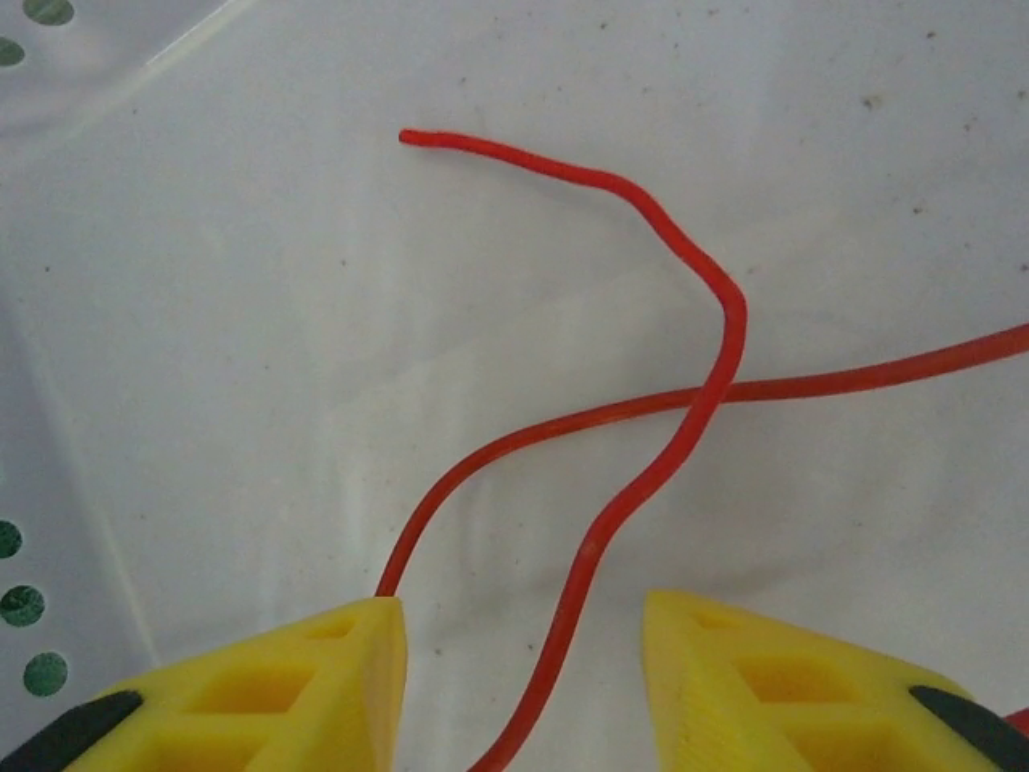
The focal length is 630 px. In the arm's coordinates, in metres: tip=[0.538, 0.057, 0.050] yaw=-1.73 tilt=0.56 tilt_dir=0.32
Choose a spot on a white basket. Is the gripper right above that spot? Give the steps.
White basket: at (274, 312)
Going straight down, the gripper lands at: (556, 586)
Error right in the picture ≈ -0.060 m
Error up in the picture ≈ 0.054 m
Picture right, in the arm's axes = (cos(yaw), sin(yaw)) = (cos(-1.73), sin(-1.73)) = (-0.159, -0.987)
Picture up, in the arm's axes = (-sin(yaw), cos(yaw)) = (0.987, -0.159)
Move = error right · picture right + error up · picture up = -0.060 · (-0.159, -0.987) + 0.054 · (0.987, -0.159) = (0.063, 0.051) m
New position = tip + move = (0.538, 0.057) + (0.063, 0.051) = (0.601, 0.108) m
Length of the move = √(0.063² + 0.051²) = 0.081 m
Lined up (within 0.02 m)? 0.081 ≥ 0.02, so no
